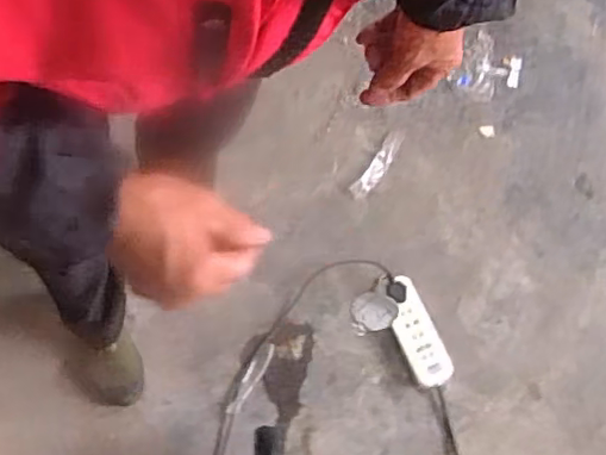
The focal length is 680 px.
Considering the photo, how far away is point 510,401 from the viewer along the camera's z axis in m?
1.193

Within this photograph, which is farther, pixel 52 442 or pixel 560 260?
pixel 560 260

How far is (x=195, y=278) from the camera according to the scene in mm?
408

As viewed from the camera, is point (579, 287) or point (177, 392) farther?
point (579, 287)

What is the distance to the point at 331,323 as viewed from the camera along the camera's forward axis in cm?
118.2

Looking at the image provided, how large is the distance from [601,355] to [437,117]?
1.633ft

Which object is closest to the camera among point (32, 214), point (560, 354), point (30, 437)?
point (32, 214)

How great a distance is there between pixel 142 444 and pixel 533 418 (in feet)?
2.175

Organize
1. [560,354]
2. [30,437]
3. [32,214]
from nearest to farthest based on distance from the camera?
[32,214]
[30,437]
[560,354]

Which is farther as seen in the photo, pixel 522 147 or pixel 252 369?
pixel 522 147

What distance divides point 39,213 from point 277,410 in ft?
2.761

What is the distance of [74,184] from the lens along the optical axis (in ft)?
1.156

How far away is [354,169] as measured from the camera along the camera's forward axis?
1255 mm

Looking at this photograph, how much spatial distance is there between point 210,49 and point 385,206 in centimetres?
102.3

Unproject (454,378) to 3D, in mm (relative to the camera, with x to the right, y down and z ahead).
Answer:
(246, 253, 1156)

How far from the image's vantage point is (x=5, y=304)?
113.7 cm

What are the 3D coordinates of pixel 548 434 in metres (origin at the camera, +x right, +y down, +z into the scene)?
(0.406, 0.350, 1.181)

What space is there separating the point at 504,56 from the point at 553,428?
67.2 cm

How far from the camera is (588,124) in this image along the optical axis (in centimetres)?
132.1

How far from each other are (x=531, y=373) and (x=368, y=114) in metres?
0.529

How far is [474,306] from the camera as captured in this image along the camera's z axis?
3.958 feet

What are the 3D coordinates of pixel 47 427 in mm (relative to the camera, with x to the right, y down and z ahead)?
(-436, 340, 1093)

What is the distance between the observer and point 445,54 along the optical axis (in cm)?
56.8
